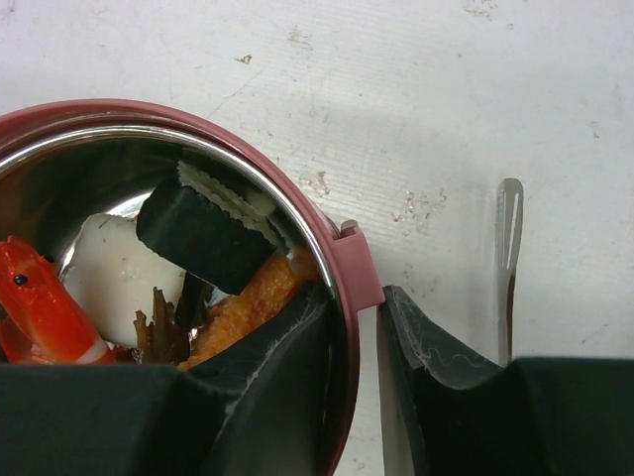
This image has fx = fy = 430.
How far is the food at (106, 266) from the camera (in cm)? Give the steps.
Physical size ≈ 3.7 cm
Edge pixels: (78, 238), (152, 312)
Size in pixels = √((152 − 78)² + (312 − 238)²) = 105 px
Depth = focal length × physical size ÷ size in pixels = 430 × 3.7 ÷ 105 = 15.2 cm
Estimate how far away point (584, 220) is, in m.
0.28
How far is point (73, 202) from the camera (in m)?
0.16
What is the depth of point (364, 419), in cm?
27.6
